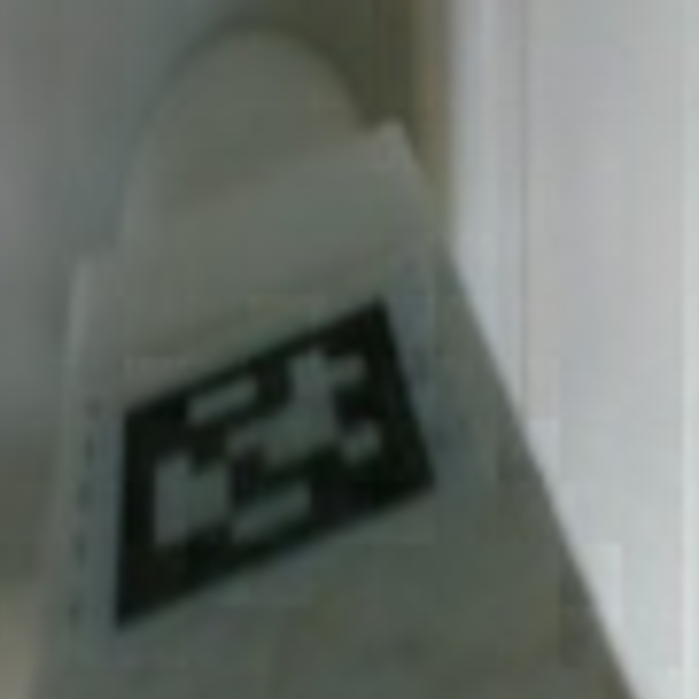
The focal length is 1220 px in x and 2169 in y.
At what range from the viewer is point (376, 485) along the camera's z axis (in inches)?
3.23

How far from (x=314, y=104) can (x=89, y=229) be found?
29 millimetres

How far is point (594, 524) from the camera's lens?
130 mm

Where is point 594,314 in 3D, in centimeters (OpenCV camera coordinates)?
(2.4, -0.2, 12.4)

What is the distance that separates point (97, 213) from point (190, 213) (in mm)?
26

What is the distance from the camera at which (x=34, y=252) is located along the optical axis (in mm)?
141

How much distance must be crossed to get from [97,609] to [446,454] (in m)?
0.024

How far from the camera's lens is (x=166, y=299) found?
10.9 centimetres

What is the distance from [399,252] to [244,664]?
1.39 inches

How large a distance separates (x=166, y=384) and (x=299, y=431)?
0.015m

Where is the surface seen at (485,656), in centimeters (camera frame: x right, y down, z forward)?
(0.8, 1.0, 6.9)

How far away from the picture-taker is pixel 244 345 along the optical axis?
0.099 meters

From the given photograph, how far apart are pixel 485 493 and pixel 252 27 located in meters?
0.069

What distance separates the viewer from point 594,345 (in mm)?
125

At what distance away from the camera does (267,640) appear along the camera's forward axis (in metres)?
0.074

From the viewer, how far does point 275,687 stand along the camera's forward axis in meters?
0.071

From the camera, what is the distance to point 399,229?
10.6 centimetres

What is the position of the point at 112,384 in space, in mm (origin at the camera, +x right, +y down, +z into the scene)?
(-20, 2, 101)
